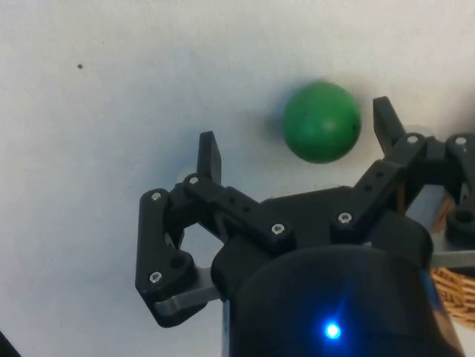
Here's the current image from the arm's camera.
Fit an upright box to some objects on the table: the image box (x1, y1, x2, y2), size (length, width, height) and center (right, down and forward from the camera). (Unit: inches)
1. green ball: [283, 82, 361, 163]; [1.5, 1.3, 1.7]; [1.7, -1.4, 9.6] in

